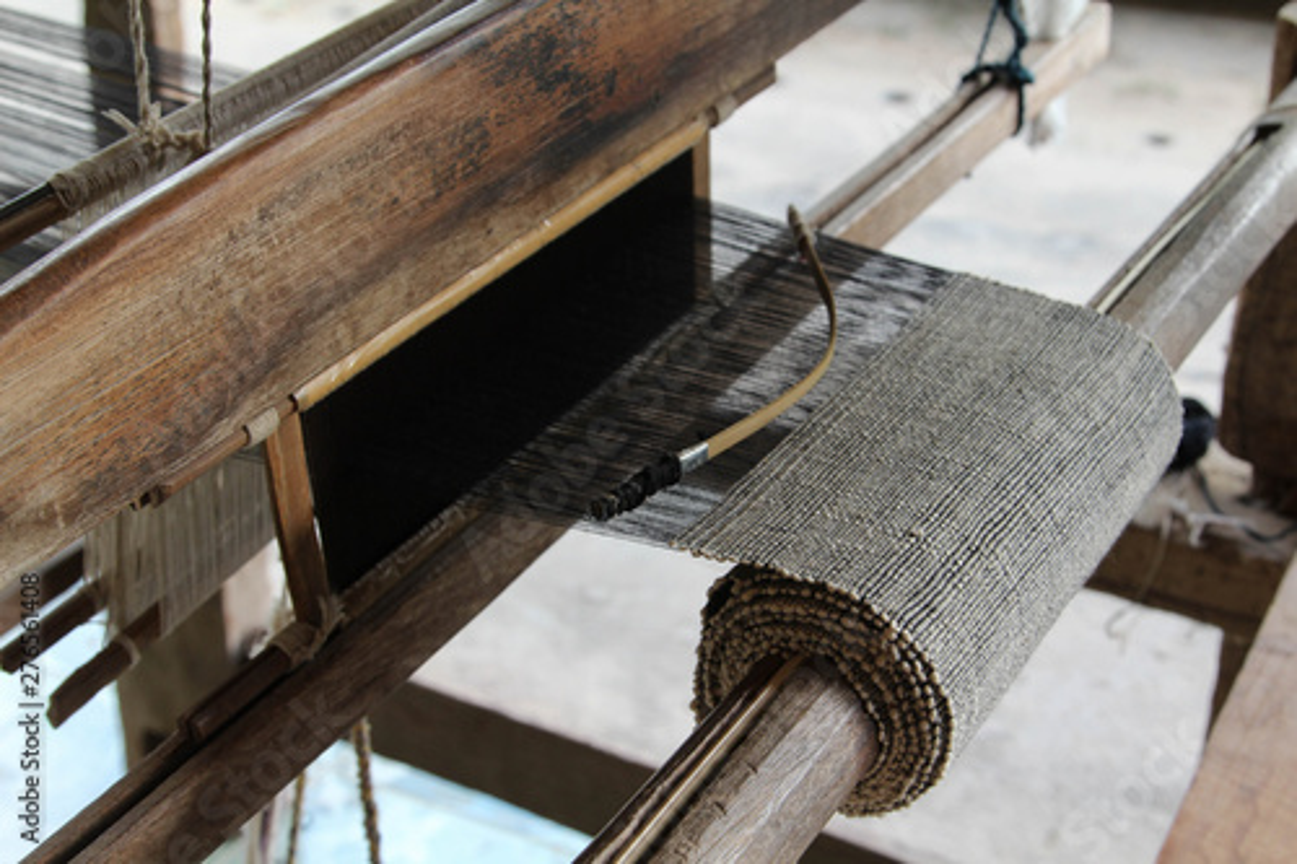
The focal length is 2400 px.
Find the distance between the fabric roll and the camera. Measure in metres. Digits only.
1.31
